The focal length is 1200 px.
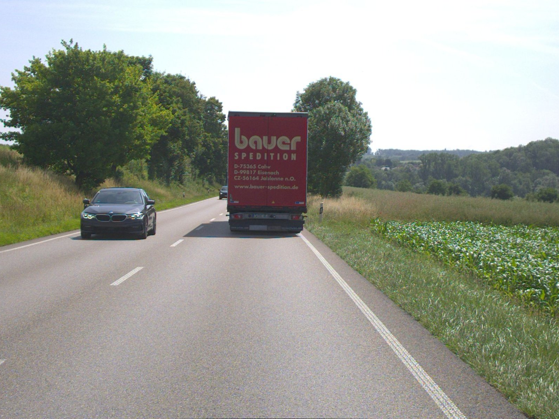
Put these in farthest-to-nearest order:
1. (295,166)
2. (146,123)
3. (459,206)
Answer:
(146,123) > (459,206) > (295,166)

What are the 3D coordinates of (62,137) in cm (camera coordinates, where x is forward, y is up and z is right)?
(6459, 385, -1176)

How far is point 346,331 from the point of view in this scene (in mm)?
12707

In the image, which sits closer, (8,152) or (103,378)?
(103,378)

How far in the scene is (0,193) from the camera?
144 ft

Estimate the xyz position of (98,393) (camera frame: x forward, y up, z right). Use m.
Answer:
(8.89, -1.36, -1.34)

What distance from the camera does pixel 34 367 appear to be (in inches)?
393

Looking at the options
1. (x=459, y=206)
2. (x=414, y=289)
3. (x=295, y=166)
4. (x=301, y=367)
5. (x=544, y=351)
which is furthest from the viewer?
(x=459, y=206)

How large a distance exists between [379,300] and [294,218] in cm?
2361

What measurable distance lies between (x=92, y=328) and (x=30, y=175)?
4299 cm

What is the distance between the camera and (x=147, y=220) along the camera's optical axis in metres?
34.9

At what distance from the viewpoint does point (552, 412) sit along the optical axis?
7.96m

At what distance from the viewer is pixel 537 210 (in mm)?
59364

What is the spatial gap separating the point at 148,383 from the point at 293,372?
1317mm

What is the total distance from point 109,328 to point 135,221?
22050mm

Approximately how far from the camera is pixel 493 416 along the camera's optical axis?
26.3 ft

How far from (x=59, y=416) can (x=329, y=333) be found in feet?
16.6

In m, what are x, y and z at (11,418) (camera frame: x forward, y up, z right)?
(7.79, -1.35, -1.75)

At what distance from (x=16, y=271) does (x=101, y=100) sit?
144 ft

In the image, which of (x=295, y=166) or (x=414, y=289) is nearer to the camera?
(x=414, y=289)

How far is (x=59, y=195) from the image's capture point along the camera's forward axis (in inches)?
2092

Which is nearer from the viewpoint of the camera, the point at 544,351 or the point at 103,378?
the point at 103,378

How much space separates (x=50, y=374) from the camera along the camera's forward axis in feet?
30.9
